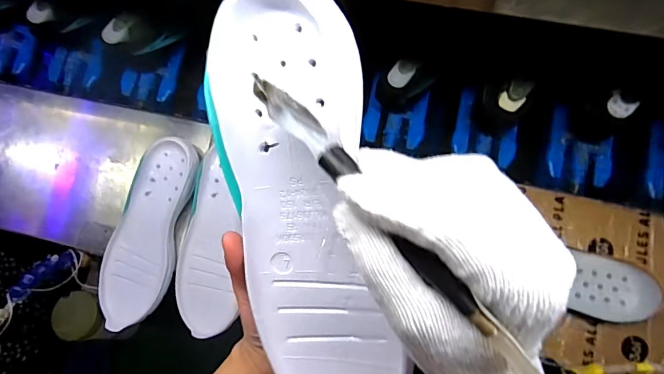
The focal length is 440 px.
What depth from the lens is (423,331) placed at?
19.9 centimetres

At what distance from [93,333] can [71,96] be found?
38.6cm

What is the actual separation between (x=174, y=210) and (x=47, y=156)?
0.24 m

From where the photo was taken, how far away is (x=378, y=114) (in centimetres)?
70.1

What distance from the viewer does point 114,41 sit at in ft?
2.08

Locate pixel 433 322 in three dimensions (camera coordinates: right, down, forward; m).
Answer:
(0.044, 0.060, 0.197)

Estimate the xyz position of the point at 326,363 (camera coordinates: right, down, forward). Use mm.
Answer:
(-5, 121, 298)

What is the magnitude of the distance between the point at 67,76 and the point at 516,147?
0.74 meters

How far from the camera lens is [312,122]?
23.8 cm

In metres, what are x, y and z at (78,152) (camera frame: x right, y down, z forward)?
(-0.395, -0.053, 0.661)

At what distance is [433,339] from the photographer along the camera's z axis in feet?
0.65

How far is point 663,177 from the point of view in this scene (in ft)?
2.17

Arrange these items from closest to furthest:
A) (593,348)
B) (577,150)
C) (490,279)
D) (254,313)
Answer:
1. (490,279)
2. (254,313)
3. (593,348)
4. (577,150)

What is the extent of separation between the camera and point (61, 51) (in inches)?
28.52

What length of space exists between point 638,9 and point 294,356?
0.63 metres

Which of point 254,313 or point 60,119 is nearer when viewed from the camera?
point 254,313

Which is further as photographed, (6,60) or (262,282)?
(6,60)

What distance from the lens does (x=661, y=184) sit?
2.166ft

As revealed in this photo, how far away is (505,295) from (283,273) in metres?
0.15

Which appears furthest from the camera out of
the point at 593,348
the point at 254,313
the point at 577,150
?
the point at 577,150

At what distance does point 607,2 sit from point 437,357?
24.55 inches

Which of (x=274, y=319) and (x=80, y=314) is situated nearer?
(x=274, y=319)

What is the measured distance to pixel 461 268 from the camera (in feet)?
0.60
